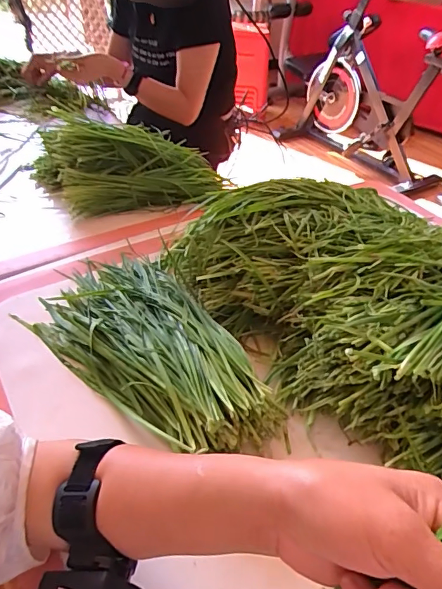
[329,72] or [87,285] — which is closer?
[87,285]

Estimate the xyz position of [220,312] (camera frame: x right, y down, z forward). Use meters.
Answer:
(0.000, 0.021, 0.545)

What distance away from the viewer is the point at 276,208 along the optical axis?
0.566 metres

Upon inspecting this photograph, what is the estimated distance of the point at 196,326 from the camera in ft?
1.580

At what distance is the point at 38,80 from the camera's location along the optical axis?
1.076 metres

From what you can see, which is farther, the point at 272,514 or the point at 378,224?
the point at 378,224

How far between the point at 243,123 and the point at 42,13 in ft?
4.517

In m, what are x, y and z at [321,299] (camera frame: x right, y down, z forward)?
(0.106, 0.005, 0.478)

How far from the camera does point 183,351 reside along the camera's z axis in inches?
17.61

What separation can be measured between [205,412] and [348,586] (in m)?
0.200

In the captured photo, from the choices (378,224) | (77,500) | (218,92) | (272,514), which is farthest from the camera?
(218,92)

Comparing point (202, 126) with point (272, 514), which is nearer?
point (272, 514)

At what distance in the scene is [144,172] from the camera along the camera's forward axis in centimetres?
77.7

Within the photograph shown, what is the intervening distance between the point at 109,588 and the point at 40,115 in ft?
3.217

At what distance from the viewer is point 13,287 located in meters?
0.586

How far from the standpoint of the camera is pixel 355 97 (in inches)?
97.30

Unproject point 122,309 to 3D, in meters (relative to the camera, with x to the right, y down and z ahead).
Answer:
(-0.119, 0.018, 0.542)

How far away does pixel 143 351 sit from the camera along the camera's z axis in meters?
0.467

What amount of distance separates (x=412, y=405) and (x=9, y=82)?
3.709 feet

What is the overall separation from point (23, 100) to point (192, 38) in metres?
0.423

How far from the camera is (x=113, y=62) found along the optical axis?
0.916 metres

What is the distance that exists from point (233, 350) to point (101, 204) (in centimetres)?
39.1

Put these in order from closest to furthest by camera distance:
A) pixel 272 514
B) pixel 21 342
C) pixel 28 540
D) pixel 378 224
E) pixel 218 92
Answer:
pixel 272 514 → pixel 28 540 → pixel 21 342 → pixel 378 224 → pixel 218 92
